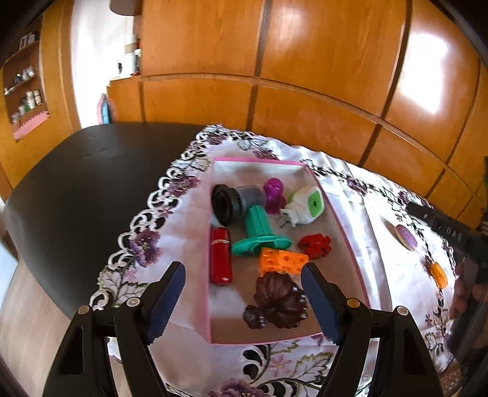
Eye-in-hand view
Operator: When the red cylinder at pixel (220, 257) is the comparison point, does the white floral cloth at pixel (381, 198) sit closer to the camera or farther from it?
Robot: farther
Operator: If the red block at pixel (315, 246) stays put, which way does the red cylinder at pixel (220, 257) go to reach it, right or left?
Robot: right
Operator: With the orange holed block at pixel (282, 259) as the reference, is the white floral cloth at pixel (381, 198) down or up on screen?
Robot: up
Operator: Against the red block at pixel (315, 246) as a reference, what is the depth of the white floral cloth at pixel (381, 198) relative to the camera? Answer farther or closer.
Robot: farther
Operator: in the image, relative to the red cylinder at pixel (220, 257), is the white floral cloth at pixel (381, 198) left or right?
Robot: right
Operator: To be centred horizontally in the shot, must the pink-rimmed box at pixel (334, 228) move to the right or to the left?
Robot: left
